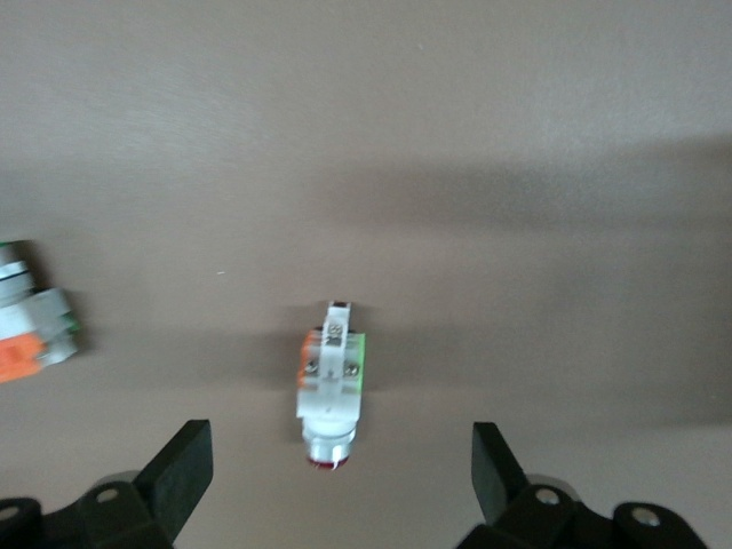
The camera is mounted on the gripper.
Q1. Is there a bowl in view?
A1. nope

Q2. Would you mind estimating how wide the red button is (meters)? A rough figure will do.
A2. 0.03 m

